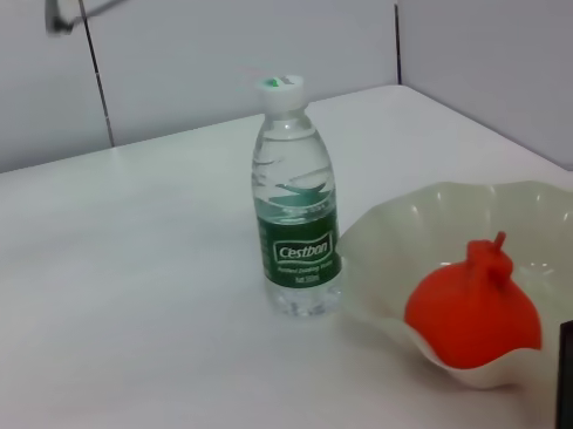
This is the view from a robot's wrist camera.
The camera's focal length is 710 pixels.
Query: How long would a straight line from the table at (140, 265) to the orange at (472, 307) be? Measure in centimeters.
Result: 30.6 centimeters
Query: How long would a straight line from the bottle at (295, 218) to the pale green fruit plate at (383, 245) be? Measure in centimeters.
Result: 8.6 centimeters
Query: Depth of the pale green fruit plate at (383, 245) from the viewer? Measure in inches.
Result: 21.3 inches
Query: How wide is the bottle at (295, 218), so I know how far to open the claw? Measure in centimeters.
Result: 5.9 centimeters
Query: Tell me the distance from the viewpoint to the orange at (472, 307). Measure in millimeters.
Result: 432 millimeters
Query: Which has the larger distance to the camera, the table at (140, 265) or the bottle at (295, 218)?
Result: the table
